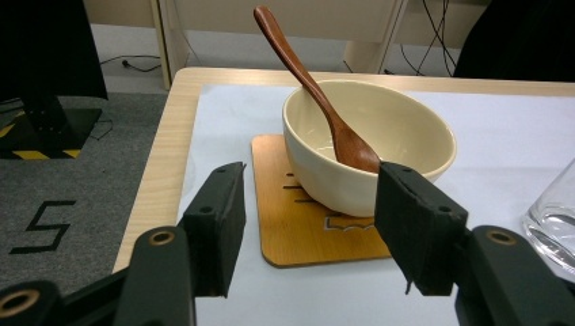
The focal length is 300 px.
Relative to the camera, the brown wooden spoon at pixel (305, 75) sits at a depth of 0.23 meters.
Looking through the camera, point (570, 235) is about 0.20 meters away.
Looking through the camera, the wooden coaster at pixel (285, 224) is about 0.21 meters away.
